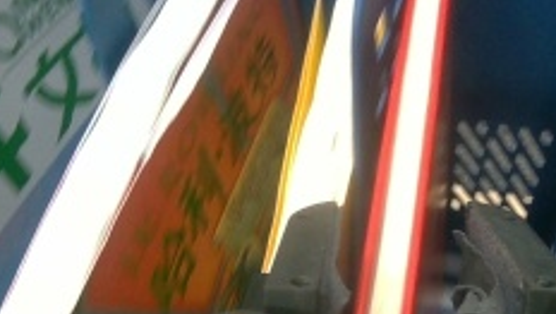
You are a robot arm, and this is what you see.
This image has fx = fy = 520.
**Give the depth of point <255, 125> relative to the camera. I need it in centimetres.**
21.1

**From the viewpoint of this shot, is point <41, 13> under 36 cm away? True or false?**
true

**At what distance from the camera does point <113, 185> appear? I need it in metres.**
0.144

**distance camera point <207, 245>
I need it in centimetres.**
18.3

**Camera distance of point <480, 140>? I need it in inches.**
10.5

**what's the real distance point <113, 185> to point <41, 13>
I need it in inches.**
4.3

